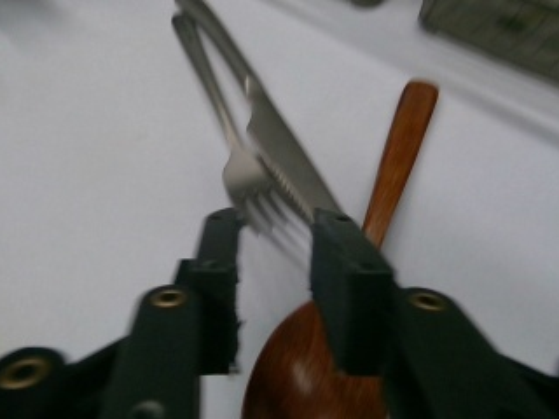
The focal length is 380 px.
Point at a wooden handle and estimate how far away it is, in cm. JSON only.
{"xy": [418, 98], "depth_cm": 17.6}
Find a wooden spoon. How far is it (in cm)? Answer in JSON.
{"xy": [297, 388], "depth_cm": 9.3}
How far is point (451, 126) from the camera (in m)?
0.17
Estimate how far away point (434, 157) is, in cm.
16.6
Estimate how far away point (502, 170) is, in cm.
15.7
